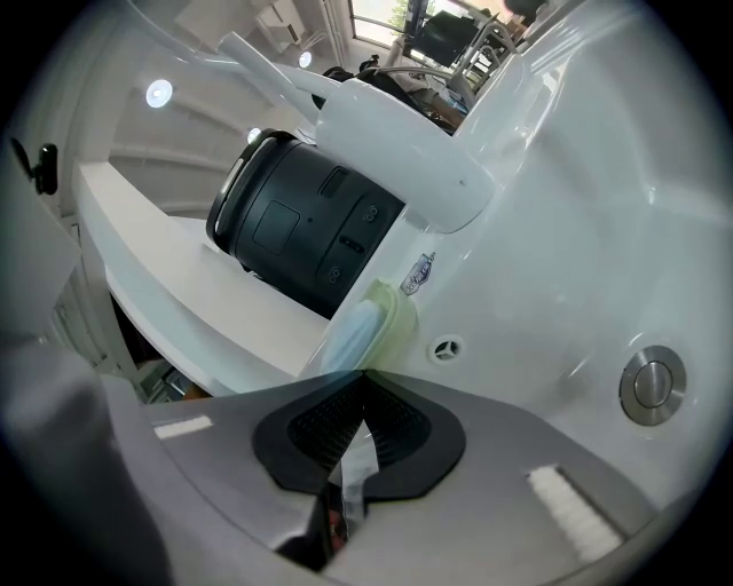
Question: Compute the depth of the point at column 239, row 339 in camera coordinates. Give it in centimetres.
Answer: 30.5 centimetres

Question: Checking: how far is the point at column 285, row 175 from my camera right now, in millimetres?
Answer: 484 millimetres

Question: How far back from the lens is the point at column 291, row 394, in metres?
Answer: 0.070 metres

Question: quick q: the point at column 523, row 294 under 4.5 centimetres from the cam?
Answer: no

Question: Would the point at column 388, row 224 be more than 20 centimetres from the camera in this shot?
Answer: yes

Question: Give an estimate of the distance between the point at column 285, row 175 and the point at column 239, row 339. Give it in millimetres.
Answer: 512 millimetres

